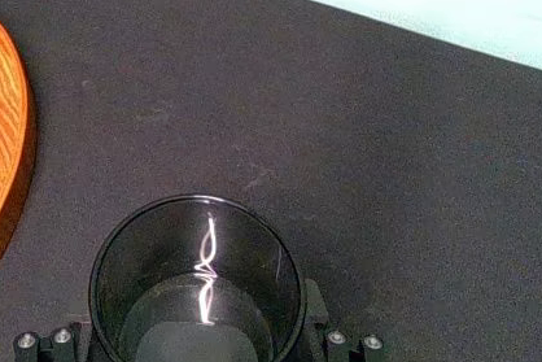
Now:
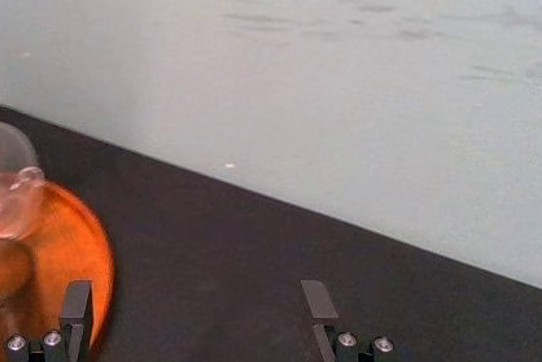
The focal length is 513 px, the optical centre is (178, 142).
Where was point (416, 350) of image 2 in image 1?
[425, 182]
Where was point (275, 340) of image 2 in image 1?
[244, 181]
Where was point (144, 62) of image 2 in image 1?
out of view
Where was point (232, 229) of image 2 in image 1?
[192, 30]
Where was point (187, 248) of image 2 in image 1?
[133, 62]
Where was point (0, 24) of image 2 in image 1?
out of view
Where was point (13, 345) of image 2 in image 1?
on the gripper
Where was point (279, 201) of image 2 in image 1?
out of view
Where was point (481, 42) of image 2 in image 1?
out of view
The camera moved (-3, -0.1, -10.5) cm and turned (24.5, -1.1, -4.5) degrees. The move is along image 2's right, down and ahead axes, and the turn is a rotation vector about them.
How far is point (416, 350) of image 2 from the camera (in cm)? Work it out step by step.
Match in image 1: (425, 182)
Lens distortion: small
Corrected for the turn = (425, 182) rotated by (-24.5, 1.1, 4.5) degrees = (462, 452)
Disparity in y = 452 - 350 = 102 px
Pixels from centre = 452 - 142 = 310 px
Depth = (focal length × move down - pixels from centre × move ahead) / disparity = (513 × (-0.1) - 310 × (-10.5)) / 102 = (-51.3 - (-3255)) / 102 = 3203.7 / 102 = 31.4 cm
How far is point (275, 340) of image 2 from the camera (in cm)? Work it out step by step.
Match in image 1: (244, 181)
Lens distortion: small
Corrected for the turn = (244, 181) rotated by (-24.5, 1.1, 4.5) degrees = (251, 432)
Disparity in y = 432 - 340 = 92 px
Pixels from centre = 432 - 142 = 290 px
Depth = (focal length × move down - pixels from centre × move ahead) / disparity = (513 × (-0.1) - 290 × (-10.5)) / 92 = (-51.3 - (-3045)) / 92 = 2993.7 / 92 = 32.5 cm
